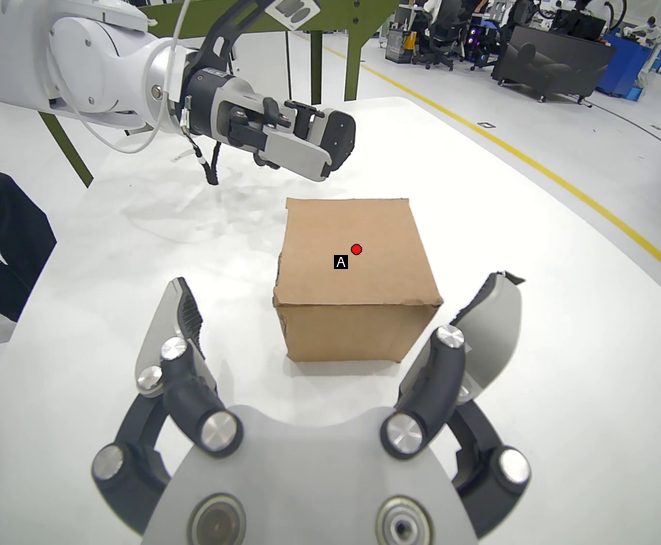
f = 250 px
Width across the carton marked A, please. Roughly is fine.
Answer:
Somewhere near 8cm.
